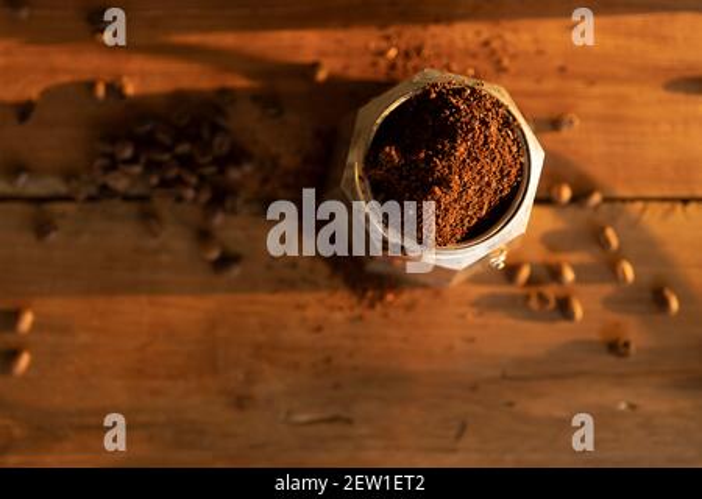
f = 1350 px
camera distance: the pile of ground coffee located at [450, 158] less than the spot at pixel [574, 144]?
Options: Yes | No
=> Yes
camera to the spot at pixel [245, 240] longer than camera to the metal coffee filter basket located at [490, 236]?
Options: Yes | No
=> Yes
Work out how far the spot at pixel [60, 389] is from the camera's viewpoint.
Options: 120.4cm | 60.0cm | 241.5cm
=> 60.0cm
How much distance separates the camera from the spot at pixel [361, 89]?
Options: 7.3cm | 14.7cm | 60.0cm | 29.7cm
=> 60.0cm
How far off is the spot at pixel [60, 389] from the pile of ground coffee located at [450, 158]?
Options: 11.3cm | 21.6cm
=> 21.6cm
